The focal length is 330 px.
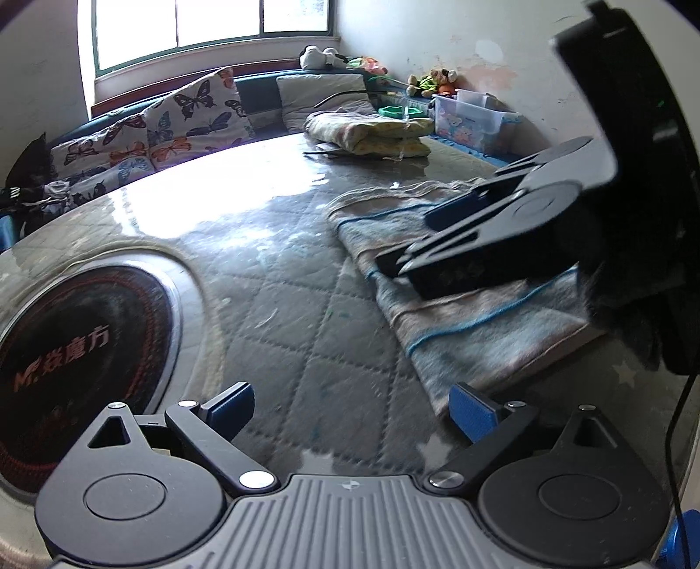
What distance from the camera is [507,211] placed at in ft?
0.415

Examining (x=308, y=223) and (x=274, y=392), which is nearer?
(x=274, y=392)

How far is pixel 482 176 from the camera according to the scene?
1.387 ft

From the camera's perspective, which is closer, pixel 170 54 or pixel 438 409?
pixel 438 409

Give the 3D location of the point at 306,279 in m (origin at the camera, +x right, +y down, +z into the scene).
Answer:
(-0.035, -0.022, 0.245)

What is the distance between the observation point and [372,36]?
6.369 feet

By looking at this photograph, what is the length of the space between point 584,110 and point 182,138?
2.075 metres

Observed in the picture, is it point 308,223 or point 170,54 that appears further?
point 170,54

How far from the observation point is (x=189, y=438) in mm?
76

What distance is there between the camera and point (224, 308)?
220 millimetres

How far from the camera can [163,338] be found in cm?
20.2

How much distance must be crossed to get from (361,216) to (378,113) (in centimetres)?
191.7

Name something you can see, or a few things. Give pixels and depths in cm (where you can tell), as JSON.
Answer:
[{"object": "quilted table", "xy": [307, 333], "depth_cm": 20.7}, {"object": "folded yellow blanket", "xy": [366, 133], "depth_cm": 41.4}, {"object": "folded striped towel", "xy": [460, 305], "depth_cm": 20.3}, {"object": "round black cooktop", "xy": [79, 350], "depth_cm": 19.0}, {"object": "window", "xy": [209, 26]}]

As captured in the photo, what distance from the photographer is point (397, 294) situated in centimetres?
20.6

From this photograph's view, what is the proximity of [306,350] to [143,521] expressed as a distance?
15.5 cm

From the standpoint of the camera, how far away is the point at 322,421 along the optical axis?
163mm

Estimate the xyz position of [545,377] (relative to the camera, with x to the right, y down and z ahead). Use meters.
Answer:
(0.124, 0.044, 0.181)

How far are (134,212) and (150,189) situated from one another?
0.236 feet
